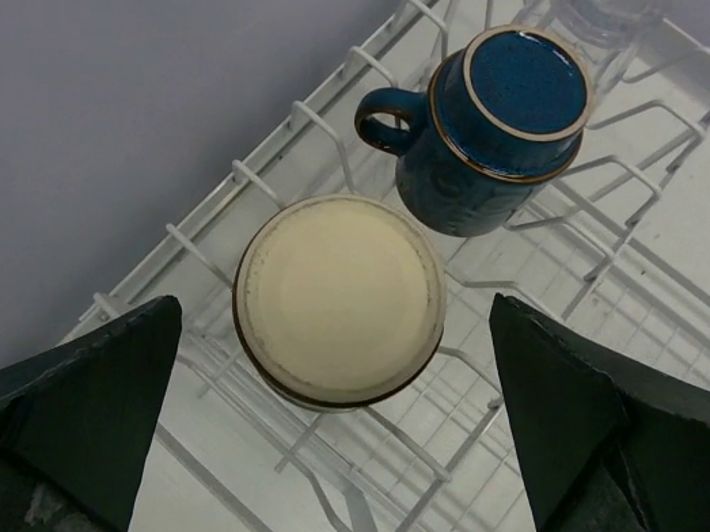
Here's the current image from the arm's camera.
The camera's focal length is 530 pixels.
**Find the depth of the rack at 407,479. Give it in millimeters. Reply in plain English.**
Along the camera's viewing axis, the rack at 407,479 is 439 millimeters out.

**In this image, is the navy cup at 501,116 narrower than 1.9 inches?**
no

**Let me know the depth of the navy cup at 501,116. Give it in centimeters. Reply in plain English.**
The camera sees the navy cup at 501,116 at a depth of 18.5 centimeters.

